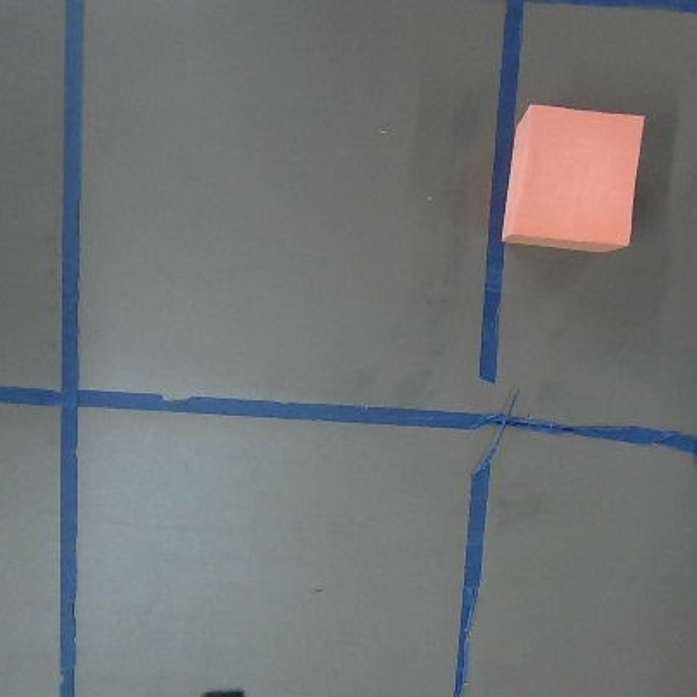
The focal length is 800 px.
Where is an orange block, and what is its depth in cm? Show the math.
Pixel: (573, 163)
Edges: (565, 247), (581, 111)
Span in pixels = √((581 − 565)² + (247 − 111)²) = 137 px
Real span ≈ 6.5 cm
Depth = focal length × real span / span in pixels = 800 × 6.5 / 137 = 38.0 cm
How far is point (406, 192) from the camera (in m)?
0.453
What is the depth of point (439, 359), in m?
0.465
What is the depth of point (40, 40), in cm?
44.2
